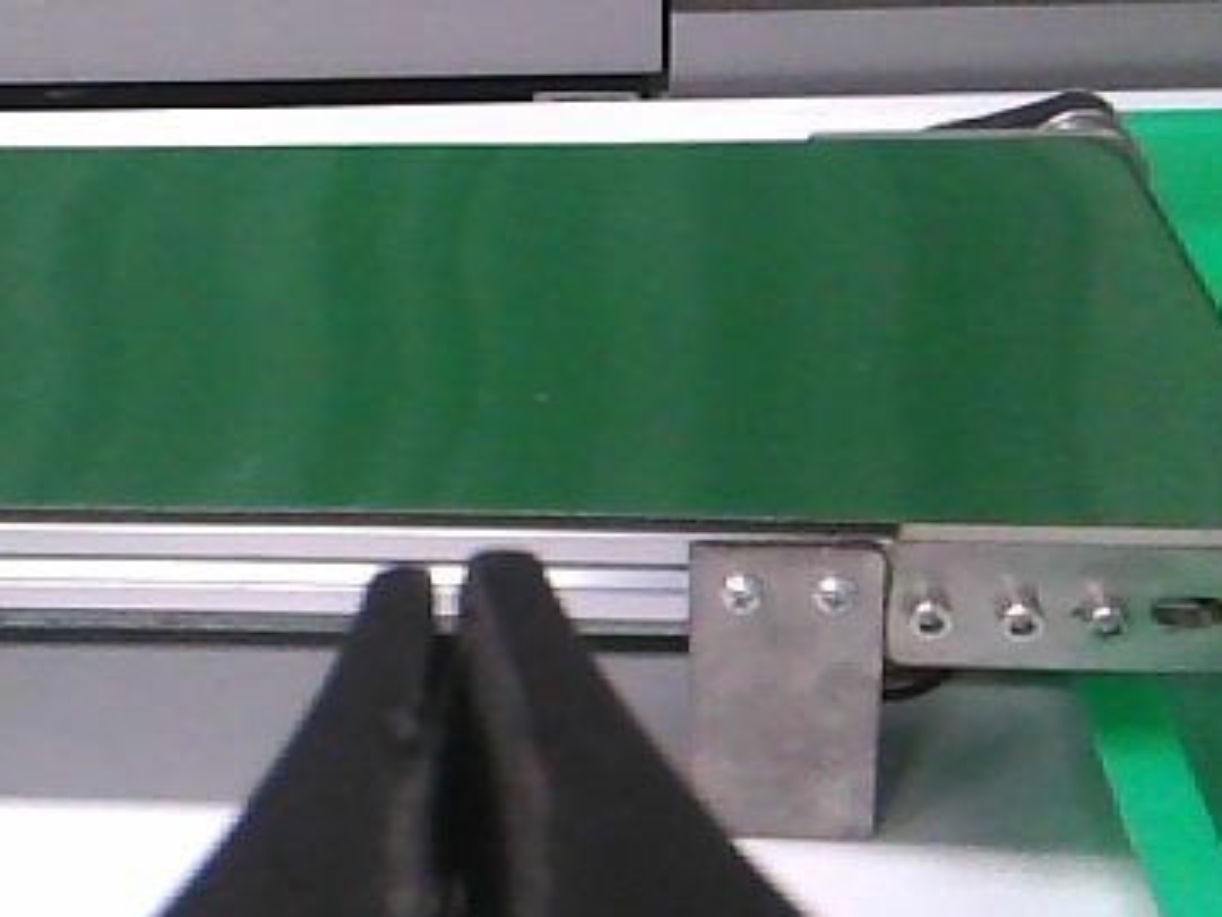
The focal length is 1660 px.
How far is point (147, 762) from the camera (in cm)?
34.7
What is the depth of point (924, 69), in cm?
59.2
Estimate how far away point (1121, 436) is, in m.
0.30
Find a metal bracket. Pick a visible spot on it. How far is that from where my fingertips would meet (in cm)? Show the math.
Where the fingertips would meet: at (474, 688), depth ≈ 11.7 cm
Metal bracket: at (785, 609), depth ≈ 28.7 cm
Ahead = object depth - fingertip depth = 28.7 - 11.7 = 17.0 cm
Right of the fingertips ≈ 5.5 cm
Down from the fingertips ≈ 3.3 cm
Straight-line distance = sqrt(ahead^2 + right^2 + down^2) = sqrt(17.0^2 + 5.5^2 + 3.3^2) = 18.2 cm
